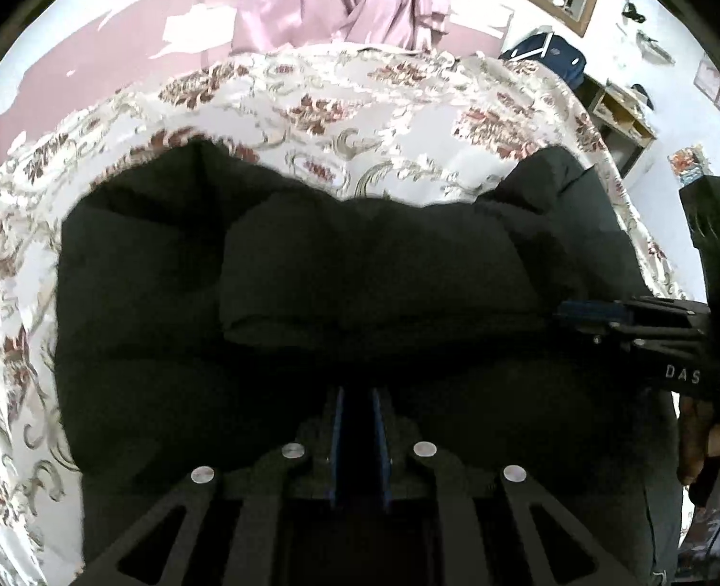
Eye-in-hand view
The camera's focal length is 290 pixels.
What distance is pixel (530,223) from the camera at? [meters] Approximately 0.190 meters.
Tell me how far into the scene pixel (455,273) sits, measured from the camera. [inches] Approximately 5.8 inches.
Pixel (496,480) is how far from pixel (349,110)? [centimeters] 50.6 centimeters or so.
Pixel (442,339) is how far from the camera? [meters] Estimated at 0.134 meters.
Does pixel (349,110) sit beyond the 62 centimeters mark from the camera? no
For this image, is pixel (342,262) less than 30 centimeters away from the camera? yes
